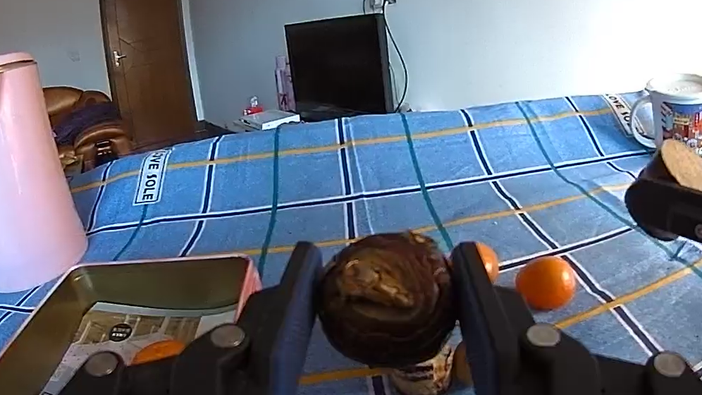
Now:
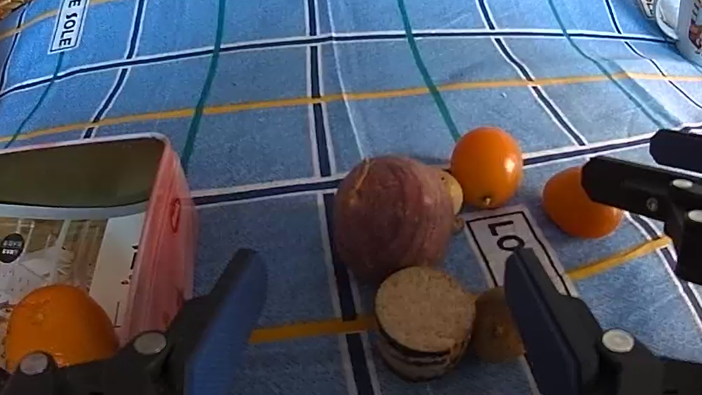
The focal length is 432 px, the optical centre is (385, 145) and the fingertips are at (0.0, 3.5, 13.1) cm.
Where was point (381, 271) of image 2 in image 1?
[392, 330]
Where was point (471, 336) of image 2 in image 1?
[452, 366]
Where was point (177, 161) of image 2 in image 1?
[257, 275]
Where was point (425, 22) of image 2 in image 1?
[435, 176]
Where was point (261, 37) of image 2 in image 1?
[308, 197]
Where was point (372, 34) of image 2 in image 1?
[393, 190]
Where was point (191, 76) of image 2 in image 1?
[255, 227]
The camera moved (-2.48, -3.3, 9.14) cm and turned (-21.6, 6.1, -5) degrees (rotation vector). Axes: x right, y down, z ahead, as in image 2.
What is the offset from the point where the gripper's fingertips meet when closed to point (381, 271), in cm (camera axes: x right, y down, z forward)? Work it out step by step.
Same point in image 1: (392, 330)
Lens distortion: too large to triangulate
Depth by eye: about 14.6 cm
Right of the camera = (x - centre x) * depth / focal length = (381 - 385) * 14.6 / 432 = -0.1 cm
Down from the camera = (y - centre y) * depth / focal length = (271 - 145) * 14.6 / 432 = 4.3 cm
Offset = (right, down, depth) - fingertips = (-0.1, 4.3, 14.6) - (0.0, 3.5, 13.1) = (-0.1, 0.8, 1.5) cm
Between the fingers? maybe
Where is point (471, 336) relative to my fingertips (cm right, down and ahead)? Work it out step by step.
Same point in image 1: (452, 366)
Lens distortion: too large to triangulate
Depth by eye: about 13.5 cm
Right of the camera: about 2.9 cm
Down from the camera: about 6.5 cm
Offset = (right, down, depth) - fingertips = (2.9, 6.5, 13.5) - (0.0, 3.5, 13.1) = (2.9, 3.0, 0.4) cm
Between the fingers? no
